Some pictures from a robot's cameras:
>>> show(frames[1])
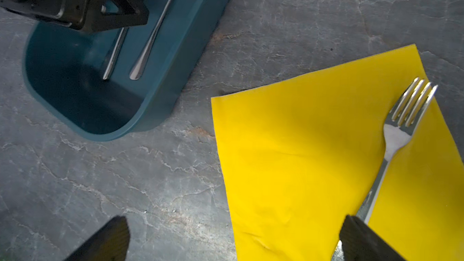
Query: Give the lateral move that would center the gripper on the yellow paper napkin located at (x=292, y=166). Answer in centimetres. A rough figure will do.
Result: 6 to the right
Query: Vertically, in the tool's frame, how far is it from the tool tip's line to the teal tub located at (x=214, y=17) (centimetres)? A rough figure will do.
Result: 5 up
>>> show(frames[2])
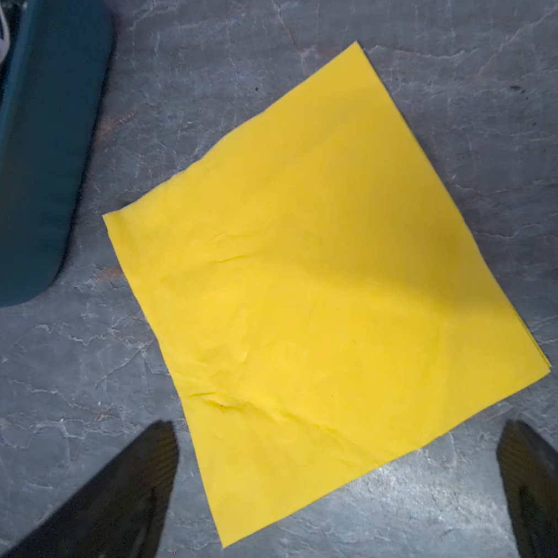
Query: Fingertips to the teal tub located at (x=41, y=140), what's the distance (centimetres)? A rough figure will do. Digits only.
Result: 25
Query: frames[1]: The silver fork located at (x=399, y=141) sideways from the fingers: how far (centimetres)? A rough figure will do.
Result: 14 to the right
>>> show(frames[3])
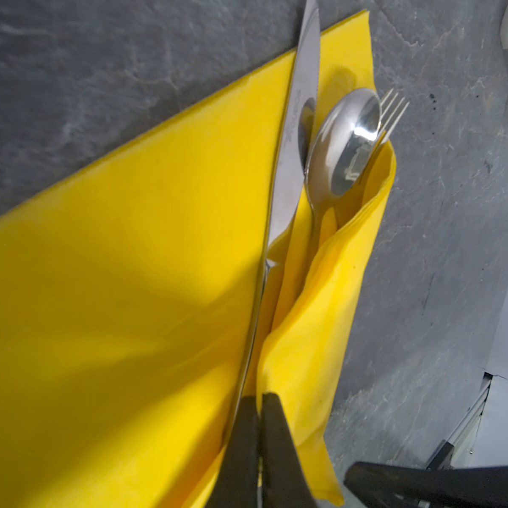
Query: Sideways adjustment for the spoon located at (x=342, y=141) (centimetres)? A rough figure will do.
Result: 3 to the right
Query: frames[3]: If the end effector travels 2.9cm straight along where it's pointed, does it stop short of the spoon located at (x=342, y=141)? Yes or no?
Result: yes
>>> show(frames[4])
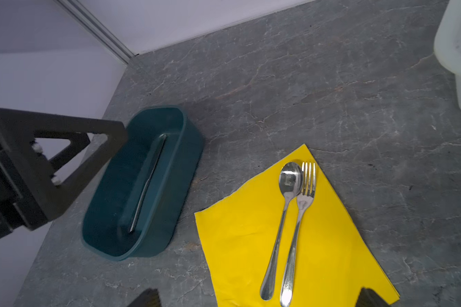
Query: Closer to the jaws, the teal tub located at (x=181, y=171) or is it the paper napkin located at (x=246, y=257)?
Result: paper napkin
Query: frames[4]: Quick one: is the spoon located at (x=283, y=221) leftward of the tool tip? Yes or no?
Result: no
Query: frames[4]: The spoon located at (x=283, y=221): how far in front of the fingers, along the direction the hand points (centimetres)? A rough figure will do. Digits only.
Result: 18
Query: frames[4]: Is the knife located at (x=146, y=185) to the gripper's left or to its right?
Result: left
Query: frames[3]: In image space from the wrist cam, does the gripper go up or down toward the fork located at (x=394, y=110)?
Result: up
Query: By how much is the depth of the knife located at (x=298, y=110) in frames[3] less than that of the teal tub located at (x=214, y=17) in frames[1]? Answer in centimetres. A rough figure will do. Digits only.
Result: 13
